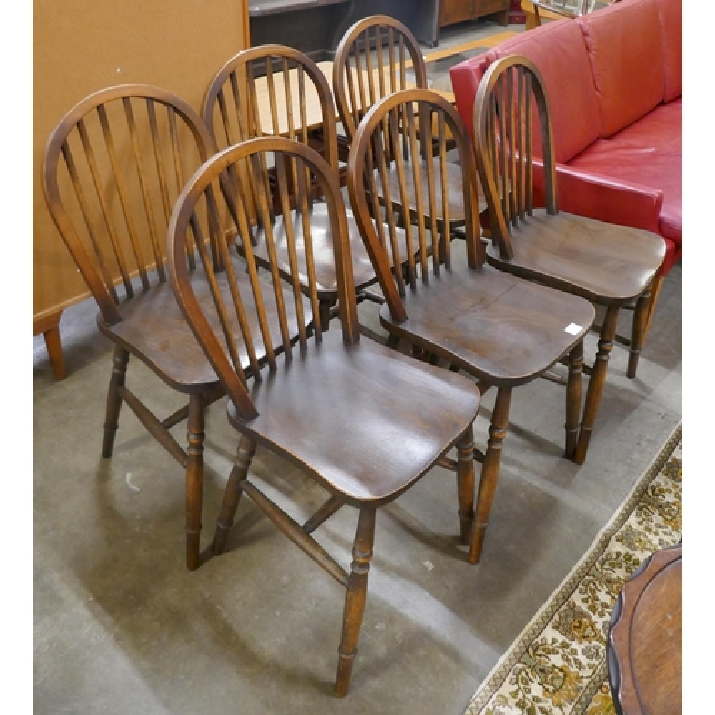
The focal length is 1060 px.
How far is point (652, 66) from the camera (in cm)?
358.1
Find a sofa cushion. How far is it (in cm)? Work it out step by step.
Position in the image: (561, 82)
Edges: (541, 26), (585, 148)
Apparent size = √((585 - 541)² + (148 - 26)²) = 130 px
Real size ≈ 37.9 cm
Distance from the camera = focal length × real size / apparent size = 1060 × 37.9 / 130 = 309.0 cm
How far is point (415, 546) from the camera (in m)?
2.263
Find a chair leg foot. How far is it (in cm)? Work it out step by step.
Position in the image: (355, 599)
Edges: (341, 697), (368, 506)
Apparent size = √((368 - 341)² + (697 - 506)²) = 193 px
Real size ≈ 34.2 cm
Distance from the camera = focal length × real size / apparent size = 1060 × 34.2 / 193 = 187.8 cm
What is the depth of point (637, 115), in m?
3.540
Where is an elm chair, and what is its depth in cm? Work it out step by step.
Position in the image: (315, 378)
Edges: (229, 150), (345, 691)
Apparent size = √((345 - 229)² + (691 - 150)²) = 553 px
Real size ≈ 101.7 cm
Distance from the camera = focal length × real size / apparent size = 1060 × 101.7 / 553 = 194.9 cm
